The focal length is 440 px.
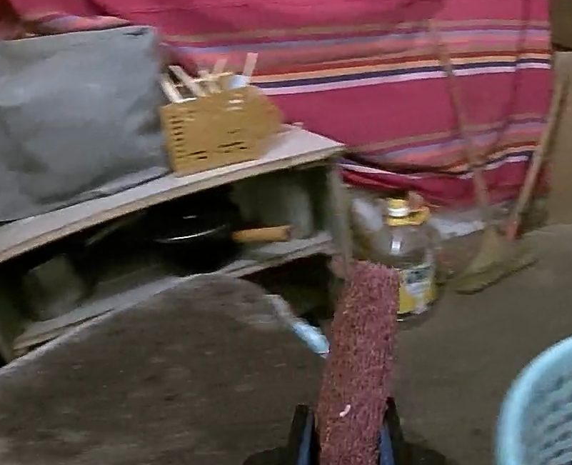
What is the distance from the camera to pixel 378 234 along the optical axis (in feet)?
3.75

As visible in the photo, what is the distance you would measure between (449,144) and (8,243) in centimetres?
120.7

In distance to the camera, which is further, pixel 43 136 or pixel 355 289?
pixel 43 136

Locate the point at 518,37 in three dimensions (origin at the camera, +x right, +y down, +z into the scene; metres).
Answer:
(0.743, -0.695, 1.239)

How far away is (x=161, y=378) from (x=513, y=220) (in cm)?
139.0

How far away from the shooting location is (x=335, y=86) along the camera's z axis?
115.1 cm

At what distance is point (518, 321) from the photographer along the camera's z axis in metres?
1.06

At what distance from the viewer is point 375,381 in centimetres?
10.5

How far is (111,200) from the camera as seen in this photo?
752mm

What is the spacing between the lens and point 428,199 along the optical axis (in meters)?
1.34

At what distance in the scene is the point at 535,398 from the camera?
9.86 inches

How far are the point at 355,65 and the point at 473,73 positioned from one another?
403 millimetres

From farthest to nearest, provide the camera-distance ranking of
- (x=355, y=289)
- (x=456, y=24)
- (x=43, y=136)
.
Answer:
(x=456, y=24)
(x=43, y=136)
(x=355, y=289)

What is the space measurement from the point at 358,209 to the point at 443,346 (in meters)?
0.46

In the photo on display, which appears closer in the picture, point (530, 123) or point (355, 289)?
point (355, 289)

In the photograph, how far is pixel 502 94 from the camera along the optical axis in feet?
4.24

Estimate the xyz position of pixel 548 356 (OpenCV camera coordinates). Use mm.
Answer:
(184, 82, 262)

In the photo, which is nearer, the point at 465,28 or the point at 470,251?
the point at 465,28

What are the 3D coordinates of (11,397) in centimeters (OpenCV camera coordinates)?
(-28.2, 14.8, 35.8)

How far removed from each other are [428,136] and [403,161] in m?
0.12

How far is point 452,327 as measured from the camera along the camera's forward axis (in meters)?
1.09

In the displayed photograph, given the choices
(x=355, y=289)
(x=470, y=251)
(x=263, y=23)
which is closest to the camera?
(x=355, y=289)

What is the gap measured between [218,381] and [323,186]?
55.4 cm
